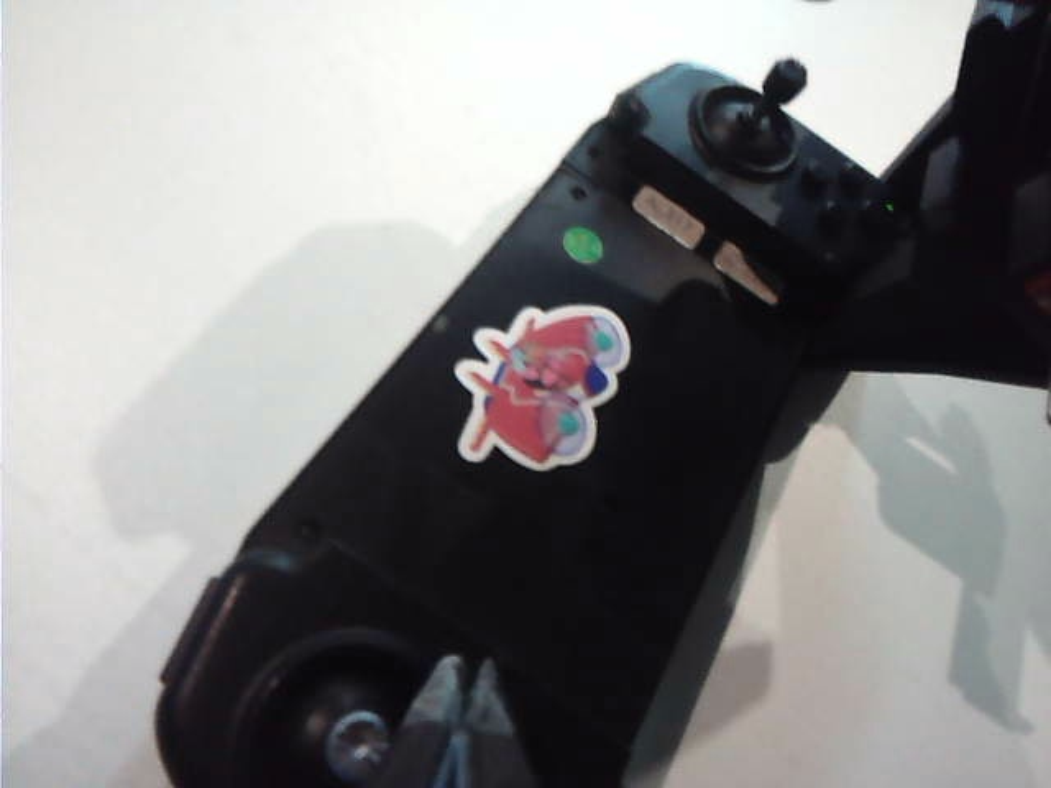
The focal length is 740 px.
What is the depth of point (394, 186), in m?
0.207
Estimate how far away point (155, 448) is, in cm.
16.3
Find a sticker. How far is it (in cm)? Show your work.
Pixel: (549, 370)
Edges: (472, 391), (617, 385)
Size in pixels = √((617 - 472)² + (391 - 385)²) = 145 px
Physical size ≈ 3.4 cm
Distance = focal length · physical size / size in pixels = 740 · 3.4 / 145 = 17.4 cm
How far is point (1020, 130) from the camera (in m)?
0.143
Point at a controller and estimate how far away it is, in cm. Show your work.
Pixel: (519, 508)
Edges: (403, 353), (695, 598)
Size in pixels = √((695 - 403)² + (598 - 353)²) = 381 px
Physical size ≈ 8.2 cm
Distance = focal length · physical size / size in pixels = 740 · 8.2 / 381 = 15.9 cm
